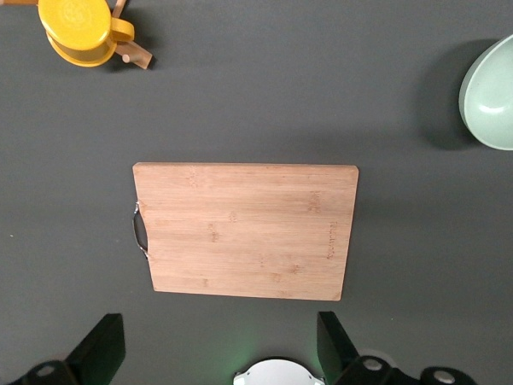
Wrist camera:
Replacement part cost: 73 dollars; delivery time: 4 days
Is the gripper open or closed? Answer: The gripper is open.
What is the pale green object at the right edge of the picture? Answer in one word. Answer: Bowl
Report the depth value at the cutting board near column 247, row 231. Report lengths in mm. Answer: Roughly 525 mm.
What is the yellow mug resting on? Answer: A wooden stand
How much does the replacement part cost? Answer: The replacement part costs 73 dollars.
